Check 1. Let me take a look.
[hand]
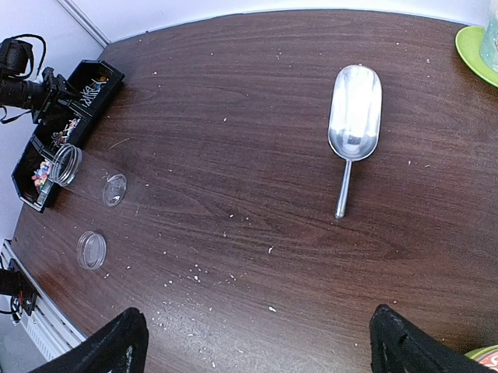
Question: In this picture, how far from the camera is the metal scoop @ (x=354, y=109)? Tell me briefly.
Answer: Approximately 272 mm.

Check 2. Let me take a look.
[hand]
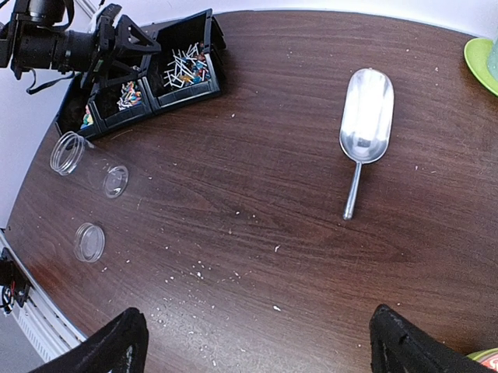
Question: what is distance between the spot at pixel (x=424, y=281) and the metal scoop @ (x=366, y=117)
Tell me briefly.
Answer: That's roughly 195 mm.

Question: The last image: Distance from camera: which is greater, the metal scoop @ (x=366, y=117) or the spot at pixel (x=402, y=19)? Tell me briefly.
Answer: The spot at pixel (x=402, y=19) lies farther out.

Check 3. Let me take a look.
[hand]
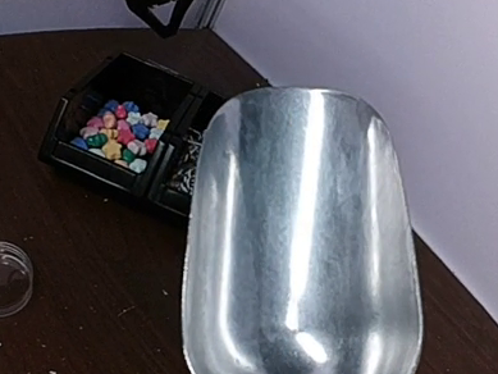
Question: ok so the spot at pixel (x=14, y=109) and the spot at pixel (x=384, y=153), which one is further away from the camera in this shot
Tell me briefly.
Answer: That's the spot at pixel (x=14, y=109).

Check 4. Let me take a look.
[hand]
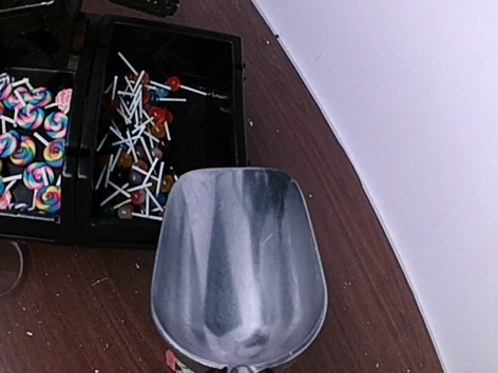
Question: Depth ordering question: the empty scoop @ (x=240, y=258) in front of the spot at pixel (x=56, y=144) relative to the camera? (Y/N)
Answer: Y

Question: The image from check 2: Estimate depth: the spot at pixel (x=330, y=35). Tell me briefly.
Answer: Maybe 398 mm.

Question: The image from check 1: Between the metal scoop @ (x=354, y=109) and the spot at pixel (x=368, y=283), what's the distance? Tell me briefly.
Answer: Looks like 191 mm.

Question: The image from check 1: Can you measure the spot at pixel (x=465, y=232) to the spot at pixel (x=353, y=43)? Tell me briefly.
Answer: About 329 mm.

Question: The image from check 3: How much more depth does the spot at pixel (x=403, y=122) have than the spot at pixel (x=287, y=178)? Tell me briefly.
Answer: Approximately 510 mm.

